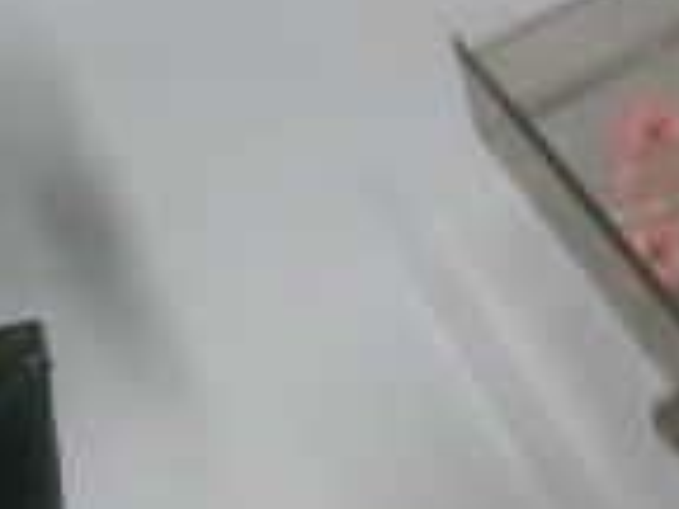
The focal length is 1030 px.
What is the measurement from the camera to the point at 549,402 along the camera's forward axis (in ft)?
0.78

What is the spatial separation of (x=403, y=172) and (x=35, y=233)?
0.11 meters

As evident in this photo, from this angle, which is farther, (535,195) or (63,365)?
(63,365)

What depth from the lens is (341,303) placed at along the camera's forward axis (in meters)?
0.27

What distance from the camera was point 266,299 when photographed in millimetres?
277

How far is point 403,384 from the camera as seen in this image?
0.25m

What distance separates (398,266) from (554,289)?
42 mm

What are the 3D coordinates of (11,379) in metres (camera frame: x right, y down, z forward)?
(-0.025, 0.010, 0.082)

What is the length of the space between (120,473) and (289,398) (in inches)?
1.74

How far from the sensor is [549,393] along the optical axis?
24.0 cm

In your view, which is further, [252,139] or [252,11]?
[252,11]

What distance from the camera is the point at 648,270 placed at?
0.600 feet

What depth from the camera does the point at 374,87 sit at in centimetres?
32.3

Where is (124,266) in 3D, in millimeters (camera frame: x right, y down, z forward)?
(-59, 4, 295)

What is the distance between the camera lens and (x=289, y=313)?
0.27 meters

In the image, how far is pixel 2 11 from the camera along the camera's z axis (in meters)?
0.39

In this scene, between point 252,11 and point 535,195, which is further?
point 252,11

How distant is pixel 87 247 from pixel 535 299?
0.428 ft

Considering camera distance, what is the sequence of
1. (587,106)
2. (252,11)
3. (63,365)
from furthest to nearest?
(252,11) → (63,365) → (587,106)

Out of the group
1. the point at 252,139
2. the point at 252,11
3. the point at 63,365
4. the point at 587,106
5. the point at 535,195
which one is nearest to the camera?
the point at 535,195

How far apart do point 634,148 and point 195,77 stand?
156mm

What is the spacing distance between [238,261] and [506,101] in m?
0.10

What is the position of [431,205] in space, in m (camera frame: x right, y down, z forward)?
(0.026, -0.013, 0.286)
